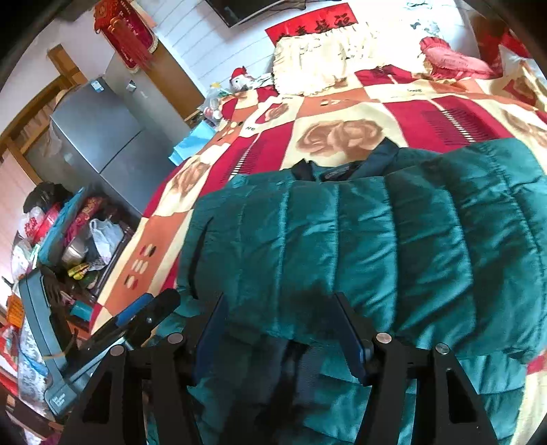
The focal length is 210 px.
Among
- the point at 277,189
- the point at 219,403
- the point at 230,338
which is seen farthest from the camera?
the point at 277,189

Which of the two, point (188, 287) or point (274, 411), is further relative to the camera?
point (188, 287)

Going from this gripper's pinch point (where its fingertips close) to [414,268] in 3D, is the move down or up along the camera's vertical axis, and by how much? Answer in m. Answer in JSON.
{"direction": "up", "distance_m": 0.021}

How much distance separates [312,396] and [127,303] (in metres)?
0.495

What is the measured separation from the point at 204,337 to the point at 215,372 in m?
0.142

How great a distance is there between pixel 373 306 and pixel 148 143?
6.101 ft

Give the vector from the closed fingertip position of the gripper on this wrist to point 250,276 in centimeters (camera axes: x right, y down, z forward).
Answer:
(-2.3, -0.7, 5.9)

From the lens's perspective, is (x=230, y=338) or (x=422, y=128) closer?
(x=230, y=338)

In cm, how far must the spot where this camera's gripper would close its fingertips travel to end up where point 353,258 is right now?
5.9

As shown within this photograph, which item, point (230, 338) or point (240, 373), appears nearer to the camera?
point (240, 373)

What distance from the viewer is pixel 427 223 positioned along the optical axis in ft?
0.373

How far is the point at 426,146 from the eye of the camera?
25.5cm

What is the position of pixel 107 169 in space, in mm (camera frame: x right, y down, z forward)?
(-1187, -519, 1072)

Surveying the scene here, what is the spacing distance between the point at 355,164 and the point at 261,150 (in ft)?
1.029

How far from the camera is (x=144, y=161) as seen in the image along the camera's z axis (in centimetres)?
134.4

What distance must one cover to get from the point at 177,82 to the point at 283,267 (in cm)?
170.4

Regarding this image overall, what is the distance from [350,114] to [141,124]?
5.532 feet

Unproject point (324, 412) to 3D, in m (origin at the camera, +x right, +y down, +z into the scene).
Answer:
(0.037, 0.126, 0.116)

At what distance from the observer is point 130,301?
0.418m

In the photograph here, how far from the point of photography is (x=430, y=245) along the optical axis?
0.104m

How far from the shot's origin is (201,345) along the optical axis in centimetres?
7.2

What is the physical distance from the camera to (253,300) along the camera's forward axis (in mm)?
178

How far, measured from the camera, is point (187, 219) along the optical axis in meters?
0.482

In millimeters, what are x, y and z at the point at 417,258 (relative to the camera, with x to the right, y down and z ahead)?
(87, 9, 107)

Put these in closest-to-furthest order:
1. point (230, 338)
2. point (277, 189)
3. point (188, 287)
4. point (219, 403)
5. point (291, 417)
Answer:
point (291, 417) < point (219, 403) < point (230, 338) < point (277, 189) < point (188, 287)

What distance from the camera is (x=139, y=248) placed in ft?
1.828

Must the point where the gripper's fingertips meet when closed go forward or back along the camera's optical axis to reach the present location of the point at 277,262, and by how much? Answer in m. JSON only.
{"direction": "forward", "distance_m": 0.045}
